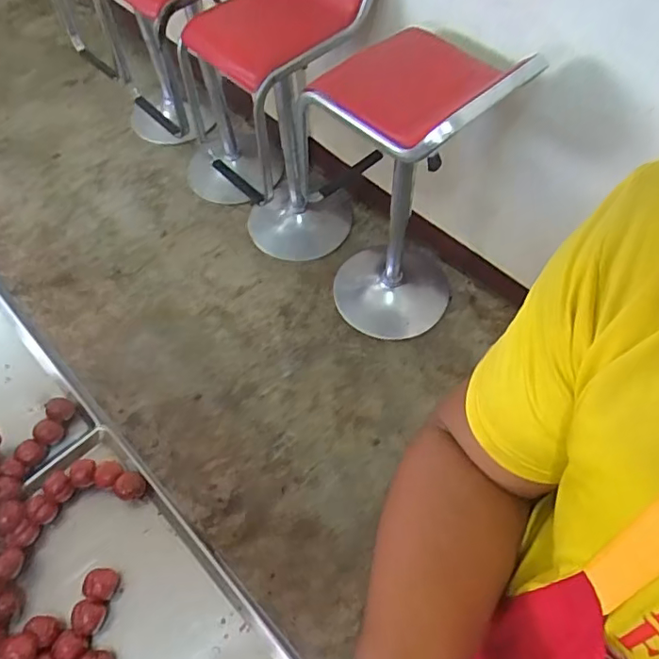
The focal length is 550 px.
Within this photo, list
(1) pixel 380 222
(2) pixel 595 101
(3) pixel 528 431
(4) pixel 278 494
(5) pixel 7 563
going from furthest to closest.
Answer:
(1) pixel 380 222
(4) pixel 278 494
(2) pixel 595 101
(5) pixel 7 563
(3) pixel 528 431

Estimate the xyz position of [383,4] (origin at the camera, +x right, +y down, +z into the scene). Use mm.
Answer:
(143, -867, 1477)

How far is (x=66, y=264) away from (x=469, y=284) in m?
1.386

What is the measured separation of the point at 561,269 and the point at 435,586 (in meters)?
0.217

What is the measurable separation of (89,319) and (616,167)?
61.89 inches

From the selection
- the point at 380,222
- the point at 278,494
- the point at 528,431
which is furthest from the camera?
the point at 380,222

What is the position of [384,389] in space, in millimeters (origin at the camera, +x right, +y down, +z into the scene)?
(165, 182, 1663)

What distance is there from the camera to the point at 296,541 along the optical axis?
1.390 m

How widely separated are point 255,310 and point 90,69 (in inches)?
44.87

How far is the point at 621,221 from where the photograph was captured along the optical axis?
290 mm

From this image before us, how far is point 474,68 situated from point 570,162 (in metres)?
0.345

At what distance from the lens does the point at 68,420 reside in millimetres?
766

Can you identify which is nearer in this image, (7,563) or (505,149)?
(7,563)

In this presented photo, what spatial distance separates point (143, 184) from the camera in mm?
2121

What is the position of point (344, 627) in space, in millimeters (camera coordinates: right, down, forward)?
(36, 702, 1298)

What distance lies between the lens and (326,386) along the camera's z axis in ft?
5.410

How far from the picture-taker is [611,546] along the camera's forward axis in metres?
0.280

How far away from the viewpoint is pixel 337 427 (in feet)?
5.216

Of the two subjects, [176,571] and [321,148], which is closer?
[176,571]

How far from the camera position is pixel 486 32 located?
1.232 meters

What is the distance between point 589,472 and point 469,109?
2.866 feet

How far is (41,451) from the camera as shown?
725 mm

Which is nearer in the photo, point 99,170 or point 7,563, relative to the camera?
point 7,563
